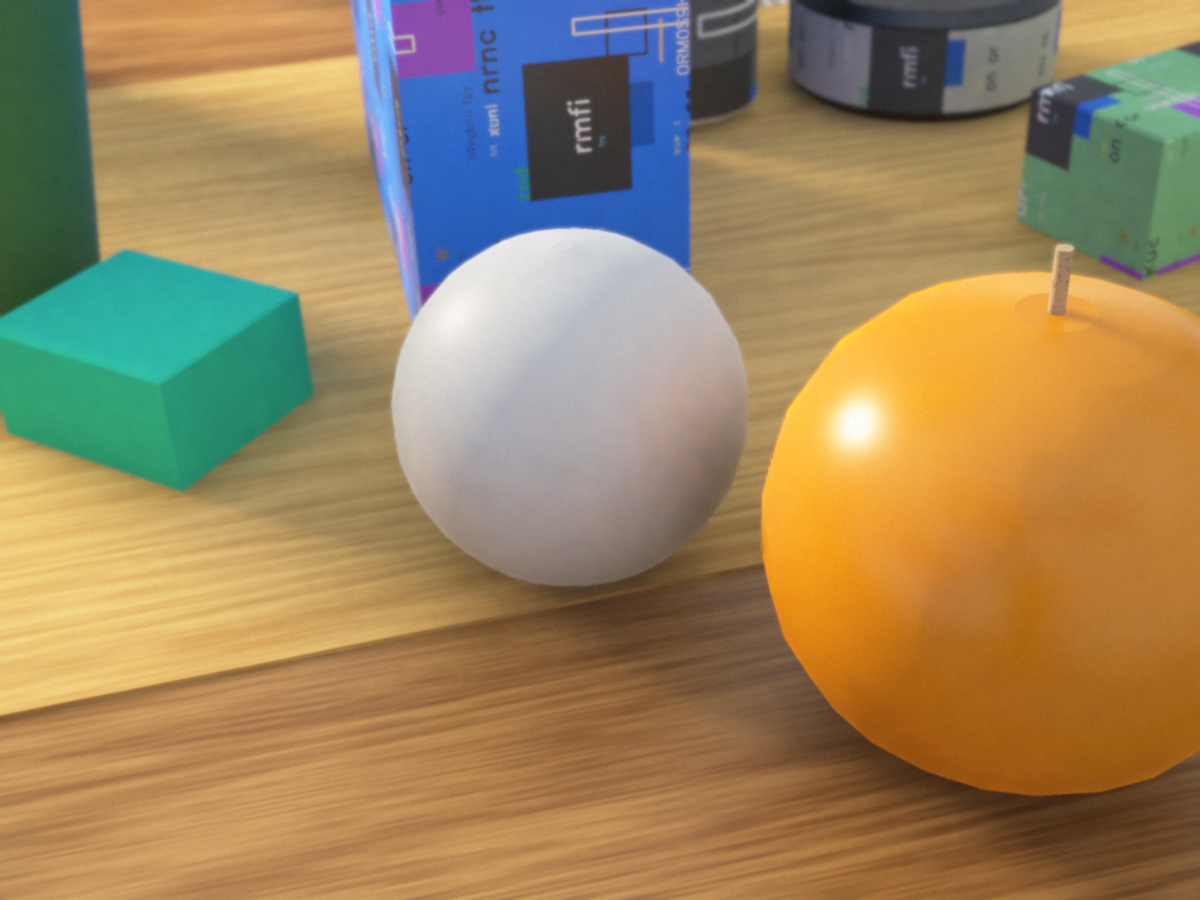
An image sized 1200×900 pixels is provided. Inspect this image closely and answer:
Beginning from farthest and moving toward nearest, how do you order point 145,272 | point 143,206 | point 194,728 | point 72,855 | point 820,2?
point 820,2
point 143,206
point 145,272
point 194,728
point 72,855

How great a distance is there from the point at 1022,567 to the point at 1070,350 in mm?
33

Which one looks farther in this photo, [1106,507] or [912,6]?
[912,6]

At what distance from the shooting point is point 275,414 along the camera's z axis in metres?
0.362

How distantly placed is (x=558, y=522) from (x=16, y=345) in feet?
0.458

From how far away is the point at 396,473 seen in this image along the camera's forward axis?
0.345m

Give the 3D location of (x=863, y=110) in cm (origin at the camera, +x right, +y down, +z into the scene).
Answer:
(8.1, -10.4, 49.9)

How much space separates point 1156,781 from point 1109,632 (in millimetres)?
58

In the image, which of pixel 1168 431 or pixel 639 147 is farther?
pixel 639 147

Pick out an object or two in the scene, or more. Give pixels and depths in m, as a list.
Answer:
- block (153, 366): 0.332 m

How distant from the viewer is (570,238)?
0.287m

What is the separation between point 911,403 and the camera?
22.9 cm

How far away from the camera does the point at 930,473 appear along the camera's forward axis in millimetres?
223

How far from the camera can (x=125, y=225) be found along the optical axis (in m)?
0.456

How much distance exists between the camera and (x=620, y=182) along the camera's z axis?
347mm

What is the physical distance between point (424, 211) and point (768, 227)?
12.9cm

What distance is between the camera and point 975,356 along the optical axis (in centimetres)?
23.0

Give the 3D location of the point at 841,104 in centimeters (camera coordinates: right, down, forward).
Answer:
(7.4, -10.6, 50.3)
